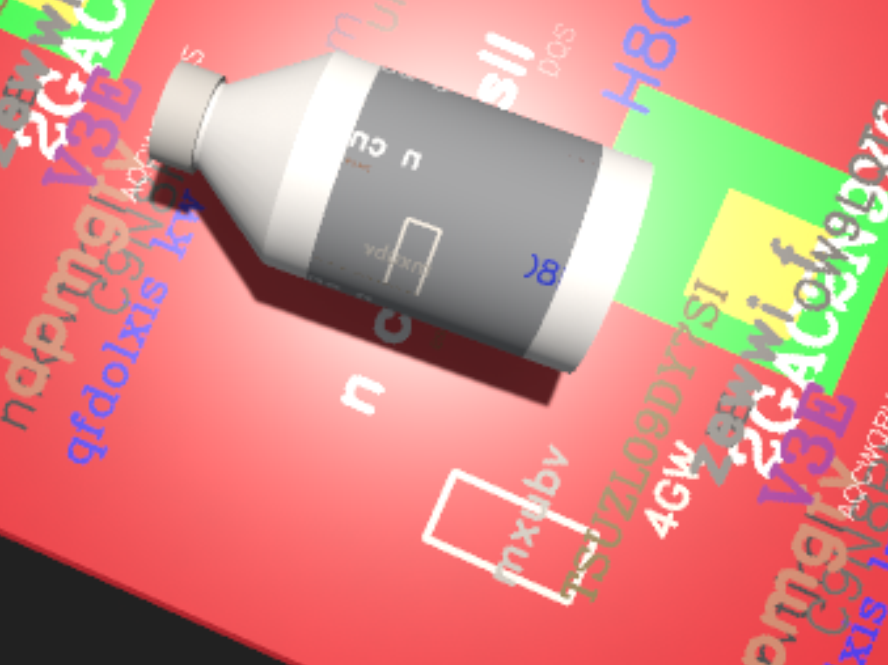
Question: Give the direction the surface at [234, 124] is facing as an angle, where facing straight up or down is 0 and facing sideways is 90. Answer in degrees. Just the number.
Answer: 36

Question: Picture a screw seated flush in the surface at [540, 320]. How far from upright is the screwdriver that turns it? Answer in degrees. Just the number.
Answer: 49

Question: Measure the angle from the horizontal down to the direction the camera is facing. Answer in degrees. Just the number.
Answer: 82

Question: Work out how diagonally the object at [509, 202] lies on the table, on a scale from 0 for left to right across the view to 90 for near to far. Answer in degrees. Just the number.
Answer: 20

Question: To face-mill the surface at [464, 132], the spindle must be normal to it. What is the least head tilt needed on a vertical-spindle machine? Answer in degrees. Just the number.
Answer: 31

